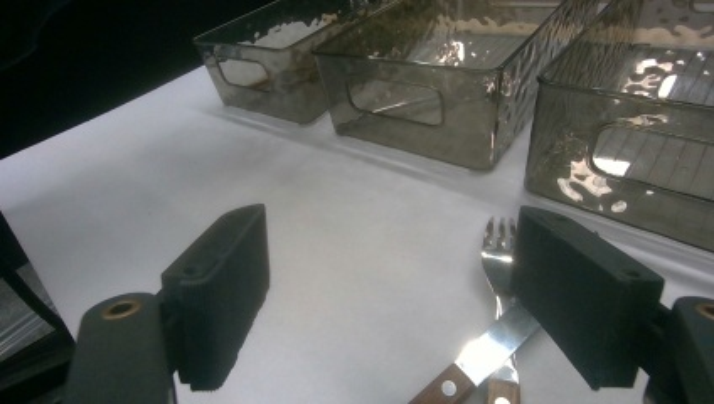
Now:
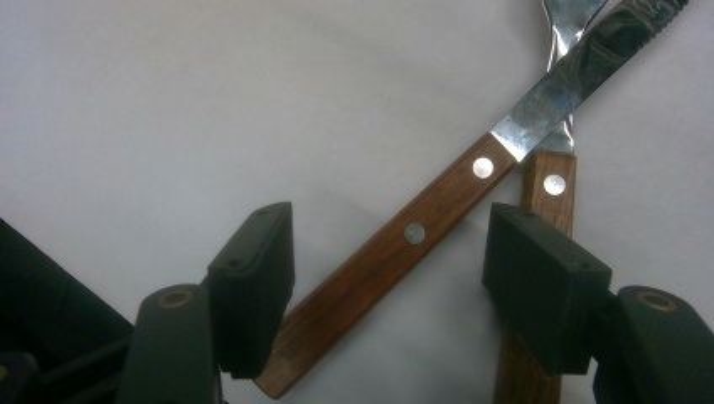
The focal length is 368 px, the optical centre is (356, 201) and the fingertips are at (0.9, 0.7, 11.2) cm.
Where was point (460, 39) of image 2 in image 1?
[439, 297]
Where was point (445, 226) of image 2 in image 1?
out of view
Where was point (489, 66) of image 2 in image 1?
[458, 316]
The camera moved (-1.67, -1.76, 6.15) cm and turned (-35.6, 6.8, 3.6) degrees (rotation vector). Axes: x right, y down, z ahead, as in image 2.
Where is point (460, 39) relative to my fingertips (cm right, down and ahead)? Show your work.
Same point in image 1: (439, 297)
Lens distortion: small
Corrected for the turn = (439, 297) rotated by (35.6, -6.8, -3.6) degrees = (394, 56)
Disparity in x = 394 − 460 = -66 px
Pixels from centre = 394 − 356 = 38 px
Depth = (focal length × move right − pixels from centre × move ahead) / disparity = (368 × (-1.67) − 38 × 6.15) / (-66) = (-614.56 − 233.7) / (-66) = -848.26 / (-66) = 12.9 cm
Right of the camera = (x − centre x) × depth / focal length = (460 − 356) × 12.9 / 368 = 3.6 cm
Down from the camera = (y − centre y) × depth / focal length = (39 − 201) × 12.9 / 368 = -5.7 cm
From the fingertips = (right, down, depth) − fingertips = (3.6, -5.7, 12.9) − (0.9, 0.7, 11.2) = (2.7, -6.4, 1.7) cm
Between the fingers? no
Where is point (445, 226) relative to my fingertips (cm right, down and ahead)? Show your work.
Same point in image 1: out of view, so can't triangulate
Estimated depth ≈ 10.5 cm
Right of the camera = (x − centre x) × depth / focal length = (445 − 356) × 10.5 / 368 = 2.5 cm
Down from the camera = (y − centre y) × depth / focal length = (226 − 201) × 10.5 / 368 = 0.7 cm
From the fingertips = (right, down, depth) − fingertips = (2.5, 0.7, 10.5) − (0.9, 0.7, 11.2) = (1.6, 0.0, -0.7) cm
Between the fingers? yes
